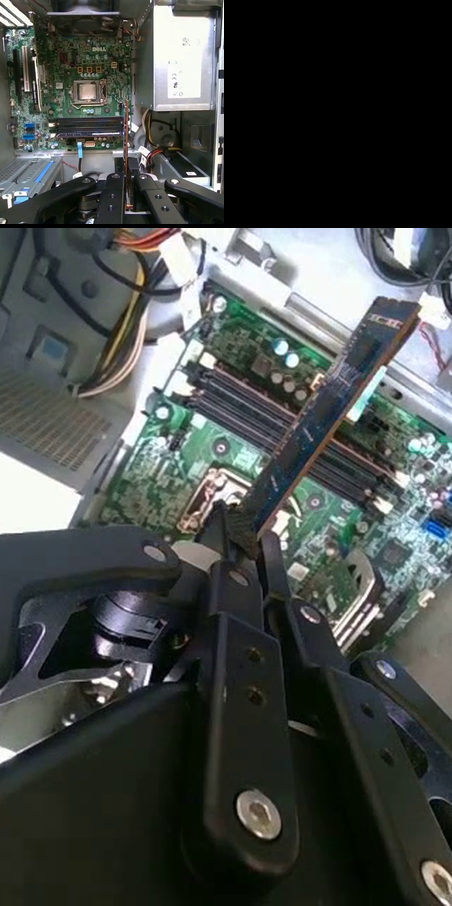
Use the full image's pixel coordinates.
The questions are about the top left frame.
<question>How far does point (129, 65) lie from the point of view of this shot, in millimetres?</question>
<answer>370 mm</answer>
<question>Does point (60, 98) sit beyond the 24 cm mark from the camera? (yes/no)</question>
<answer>yes</answer>
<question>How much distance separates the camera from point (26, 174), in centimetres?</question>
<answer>31.1 cm</answer>
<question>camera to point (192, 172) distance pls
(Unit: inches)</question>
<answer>10.3 in</answer>
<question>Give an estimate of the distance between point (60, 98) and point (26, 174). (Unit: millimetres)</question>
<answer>155 mm</answer>
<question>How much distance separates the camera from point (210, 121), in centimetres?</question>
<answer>25.2 cm</answer>
